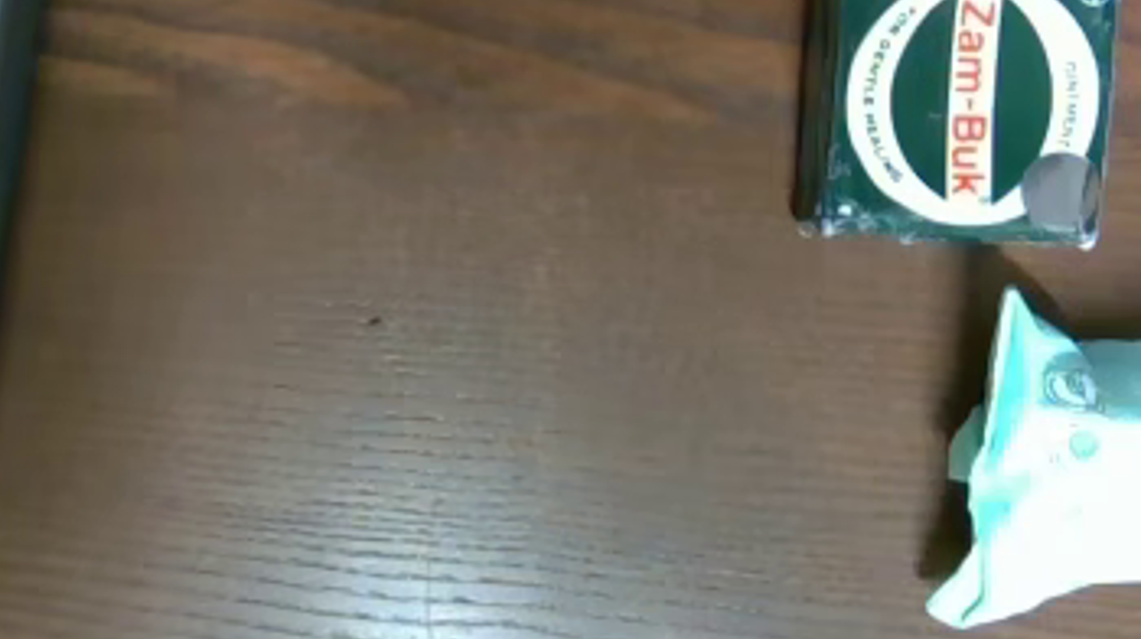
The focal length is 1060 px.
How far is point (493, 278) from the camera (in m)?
0.268
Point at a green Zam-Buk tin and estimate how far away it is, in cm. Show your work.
Position in the image: (960, 63)
Opposite edges: (807, 86), (1110, 102)
Size in the image = sqrt((1110 - 807)**2 + (102 - 86)**2) = 303 px
Physical size ~ 6.5 cm
Depth = focal length * physical size / size in the image = 1060 * 6.5 / 303 = 22.7 cm
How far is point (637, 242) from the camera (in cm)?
26.4
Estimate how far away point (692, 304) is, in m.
0.265
